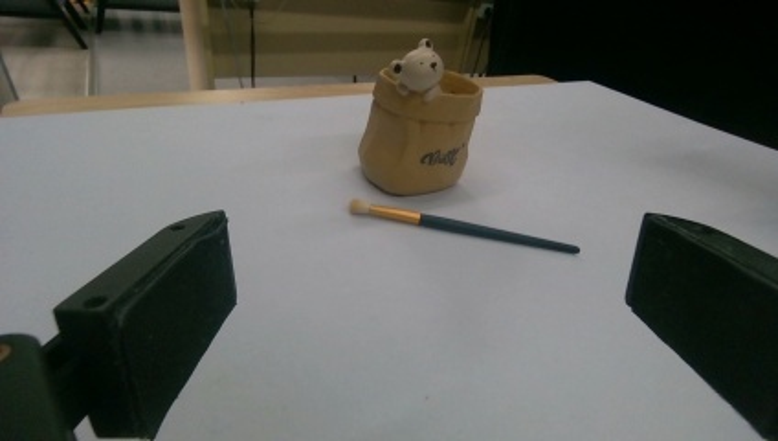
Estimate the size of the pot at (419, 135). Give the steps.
Real size ≈ 9.7 cm
Opposite edges: (402, 195), (438, 56)
Size in pixels = √((438 − 402)² + (195 − 56)²) = 144 px
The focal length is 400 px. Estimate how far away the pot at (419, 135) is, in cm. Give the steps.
Depth = focal length × real size ÷ size in pixels = 400 × 9.7 ÷ 144 = 26.9 cm
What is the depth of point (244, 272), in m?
0.212
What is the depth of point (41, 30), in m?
2.829
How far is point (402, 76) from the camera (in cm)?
24.6
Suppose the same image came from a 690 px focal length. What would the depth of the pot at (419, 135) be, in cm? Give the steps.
Depth = focal length × real size ÷ size in pixels = 690 × 9.7 ÷ 144 = 46.5 cm
